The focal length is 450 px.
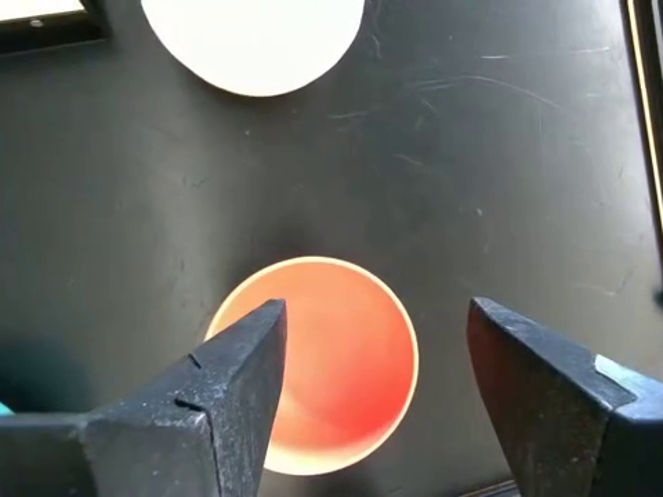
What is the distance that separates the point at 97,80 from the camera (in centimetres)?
35.1

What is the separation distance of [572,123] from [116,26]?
406mm

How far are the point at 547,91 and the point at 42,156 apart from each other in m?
0.435

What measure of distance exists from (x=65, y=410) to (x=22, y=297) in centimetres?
9.3

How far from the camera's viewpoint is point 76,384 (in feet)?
1.157

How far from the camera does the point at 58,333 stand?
35.0 centimetres

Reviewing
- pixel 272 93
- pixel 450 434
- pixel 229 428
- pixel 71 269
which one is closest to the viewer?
pixel 229 428

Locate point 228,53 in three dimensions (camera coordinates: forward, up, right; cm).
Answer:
(31.8, 13.8, -7.2)

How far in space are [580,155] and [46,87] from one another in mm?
463

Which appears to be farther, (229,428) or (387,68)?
(387,68)

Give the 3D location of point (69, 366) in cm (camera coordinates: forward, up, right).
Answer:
(35.2, -9.2, -20.3)

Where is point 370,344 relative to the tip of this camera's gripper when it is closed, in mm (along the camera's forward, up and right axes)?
(243, -57, 17)

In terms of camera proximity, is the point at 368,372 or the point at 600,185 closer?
the point at 368,372

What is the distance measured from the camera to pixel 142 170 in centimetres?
35.8

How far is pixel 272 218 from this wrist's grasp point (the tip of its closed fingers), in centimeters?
27.6

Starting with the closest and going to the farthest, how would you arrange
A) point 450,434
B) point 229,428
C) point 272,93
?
point 229,428 → point 272,93 → point 450,434

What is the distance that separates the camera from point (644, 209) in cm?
43.0

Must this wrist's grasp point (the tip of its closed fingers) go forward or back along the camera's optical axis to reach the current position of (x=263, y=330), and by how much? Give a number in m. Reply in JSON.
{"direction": "back", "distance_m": 0.023}

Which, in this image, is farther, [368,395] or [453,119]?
[453,119]

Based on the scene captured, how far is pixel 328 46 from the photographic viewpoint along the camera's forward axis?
31.5 cm

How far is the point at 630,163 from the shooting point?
427mm

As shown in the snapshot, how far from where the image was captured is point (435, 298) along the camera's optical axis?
39.7 centimetres

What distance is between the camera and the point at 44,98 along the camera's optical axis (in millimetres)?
346

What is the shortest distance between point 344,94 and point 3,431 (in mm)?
378

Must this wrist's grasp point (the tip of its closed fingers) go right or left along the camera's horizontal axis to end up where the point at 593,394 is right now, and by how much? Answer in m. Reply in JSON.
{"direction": "right", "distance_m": 0.022}

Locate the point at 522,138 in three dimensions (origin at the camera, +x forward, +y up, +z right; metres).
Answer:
(0.408, 0.102, 0.178)

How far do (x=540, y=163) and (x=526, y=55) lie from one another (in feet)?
0.330
